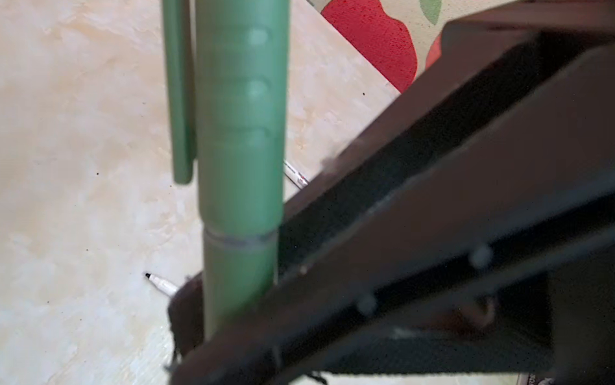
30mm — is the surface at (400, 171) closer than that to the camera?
no
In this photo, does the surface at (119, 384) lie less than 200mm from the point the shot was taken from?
no
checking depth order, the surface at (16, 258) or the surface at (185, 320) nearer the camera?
the surface at (185, 320)
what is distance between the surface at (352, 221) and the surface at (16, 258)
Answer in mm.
294mm
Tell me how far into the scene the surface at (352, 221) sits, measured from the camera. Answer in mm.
81mm
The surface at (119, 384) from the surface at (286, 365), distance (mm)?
270mm
